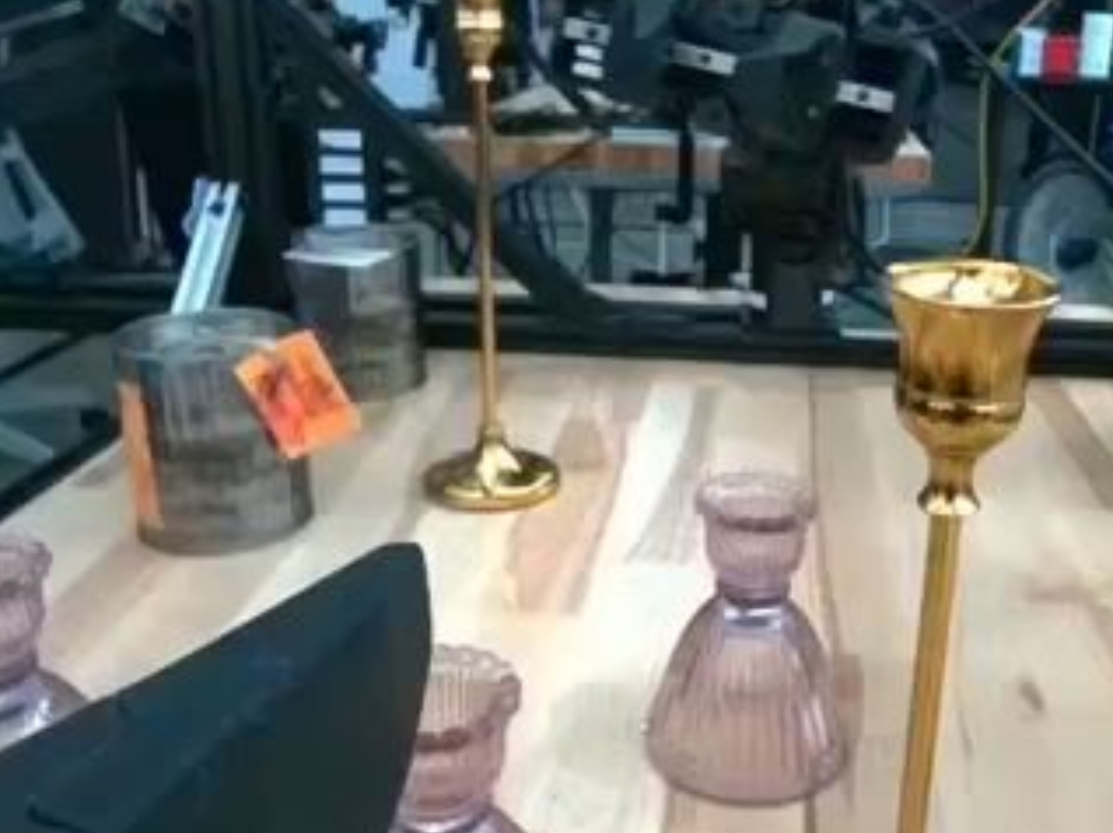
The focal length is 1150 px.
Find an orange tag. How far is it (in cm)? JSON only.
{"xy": [299, 393], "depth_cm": 48.8}
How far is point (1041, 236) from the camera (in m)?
3.49
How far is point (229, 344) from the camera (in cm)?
48.4
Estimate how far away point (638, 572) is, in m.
0.49
